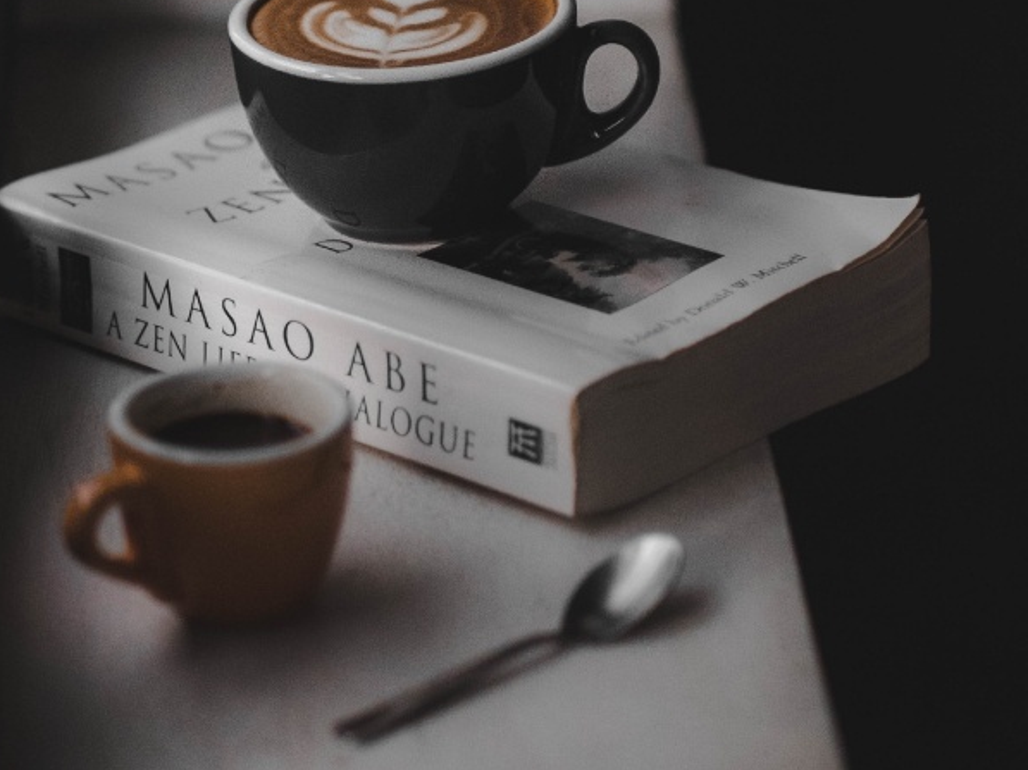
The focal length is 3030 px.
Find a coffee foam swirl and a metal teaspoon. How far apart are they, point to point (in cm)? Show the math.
Coffee foam swirl: pixel (402, 14), depth: about 89.4 cm
Metal teaspoon: pixel (579, 624), depth: about 74.7 cm
Difference across the image: about 15.9 cm
Depth difference = 89.4 - 74.7 = 14.7 cm
Total distance = sqrt(difference across the image^2 + depth difference^2) = sqrt(15.9^2 + 14.7^2) = 21.7 cm
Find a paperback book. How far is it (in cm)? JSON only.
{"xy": [496, 310], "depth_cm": 81.4}
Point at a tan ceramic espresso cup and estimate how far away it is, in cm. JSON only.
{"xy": [221, 491], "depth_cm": 72.7}
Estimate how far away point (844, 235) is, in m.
0.857
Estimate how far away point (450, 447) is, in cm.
80.4
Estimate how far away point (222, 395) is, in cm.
77.6
